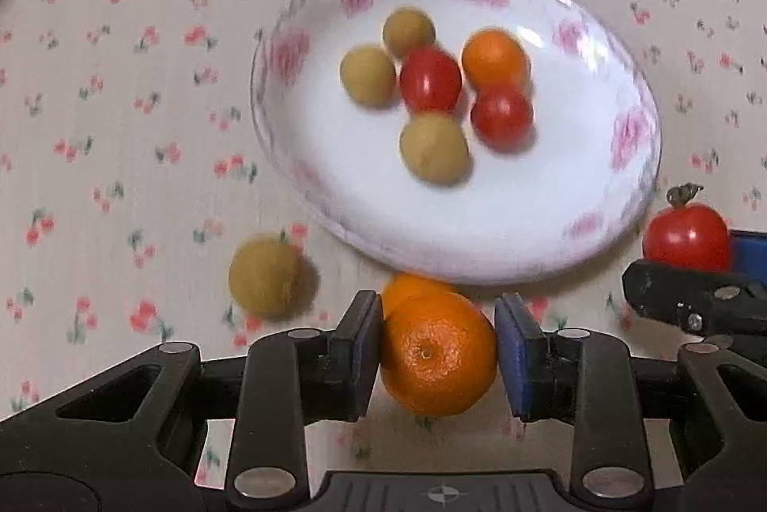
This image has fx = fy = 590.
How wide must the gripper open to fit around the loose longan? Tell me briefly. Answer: Maybe 27 millimeters.
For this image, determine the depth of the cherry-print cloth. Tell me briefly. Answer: 244 millimeters or so.
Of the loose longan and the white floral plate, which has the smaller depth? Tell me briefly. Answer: Going with the loose longan.
